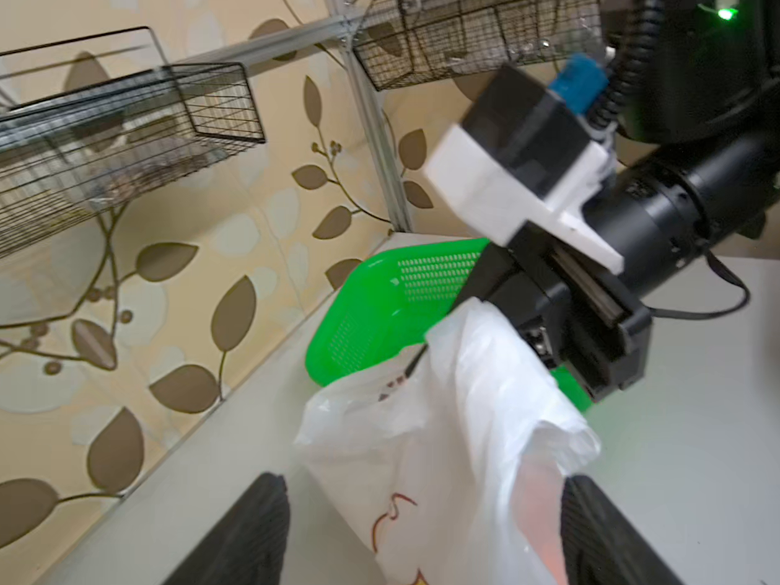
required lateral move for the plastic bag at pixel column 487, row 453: right
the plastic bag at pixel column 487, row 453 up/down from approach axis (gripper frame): down by 3.2 centimeters
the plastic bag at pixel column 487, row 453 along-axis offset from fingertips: 3.7 centimeters
